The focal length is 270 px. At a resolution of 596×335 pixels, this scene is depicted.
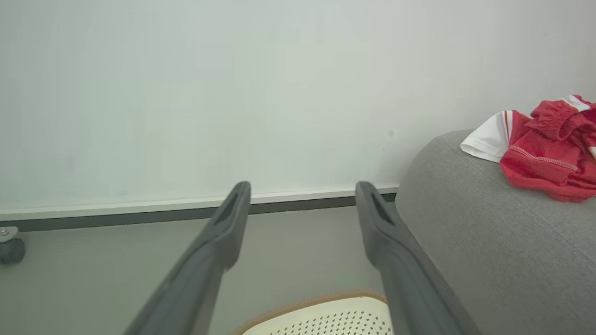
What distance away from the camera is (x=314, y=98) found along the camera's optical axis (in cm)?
60.5

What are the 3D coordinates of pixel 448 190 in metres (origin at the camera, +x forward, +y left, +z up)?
(0.513, -0.301, -0.045)

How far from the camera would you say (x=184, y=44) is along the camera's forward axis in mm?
488

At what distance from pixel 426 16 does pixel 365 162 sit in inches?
14.49

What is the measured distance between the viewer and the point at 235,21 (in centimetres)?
48.8

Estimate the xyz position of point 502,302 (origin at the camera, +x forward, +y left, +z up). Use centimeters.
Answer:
(39.5, -33.2, -21.8)

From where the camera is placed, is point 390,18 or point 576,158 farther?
point 390,18

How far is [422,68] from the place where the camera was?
0.626m

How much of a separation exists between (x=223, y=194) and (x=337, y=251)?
1.098 ft

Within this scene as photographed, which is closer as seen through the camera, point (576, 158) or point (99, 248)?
point (576, 158)

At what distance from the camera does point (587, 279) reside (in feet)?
1.022

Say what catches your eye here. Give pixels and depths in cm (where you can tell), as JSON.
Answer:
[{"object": "light-grey seat", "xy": [522, 256], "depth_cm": 37.7}, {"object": "cream basket", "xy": [322, 333], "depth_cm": 45.9}, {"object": "grey leg", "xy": [6, 251]}]

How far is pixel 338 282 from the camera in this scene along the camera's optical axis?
60.2 cm

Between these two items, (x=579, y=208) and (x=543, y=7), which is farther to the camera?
(x=543, y=7)

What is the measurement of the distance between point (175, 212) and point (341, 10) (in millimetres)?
603

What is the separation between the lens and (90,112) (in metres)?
0.508

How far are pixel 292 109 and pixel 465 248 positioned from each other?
45.0 centimetres

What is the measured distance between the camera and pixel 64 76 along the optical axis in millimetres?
467
